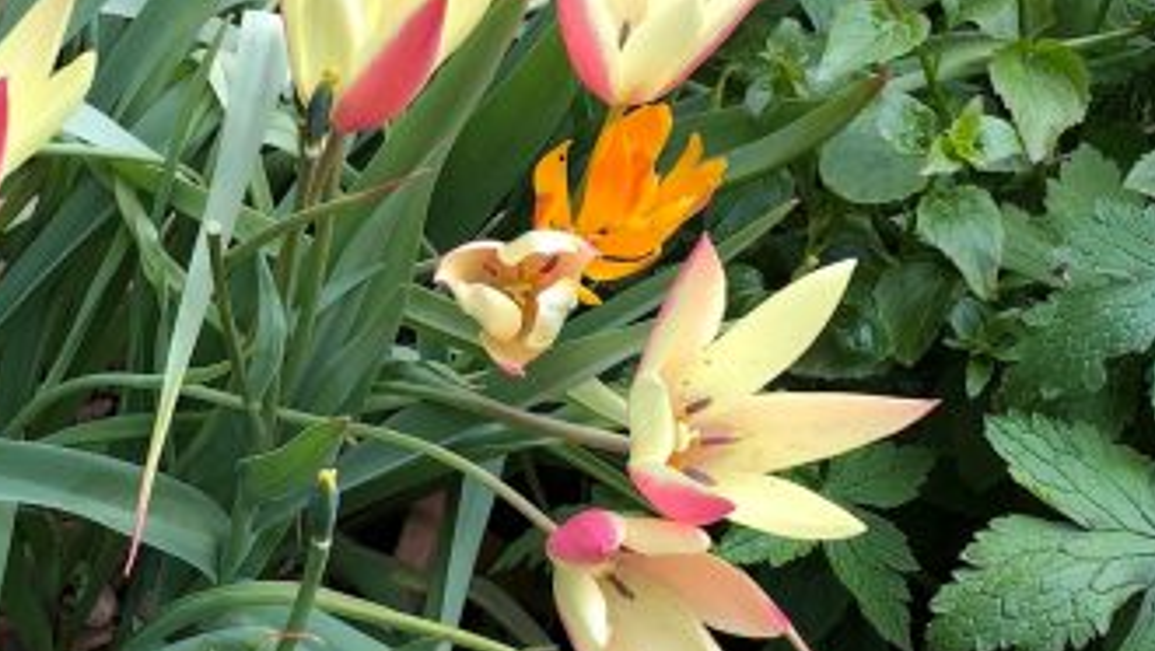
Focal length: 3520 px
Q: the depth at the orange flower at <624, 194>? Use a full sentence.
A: In this image, the depth of the orange flower at <624, 194> is roughly 112.7 centimetres.
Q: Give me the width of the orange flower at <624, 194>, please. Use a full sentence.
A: The width of the orange flower at <624, 194> is 5.8 centimetres.
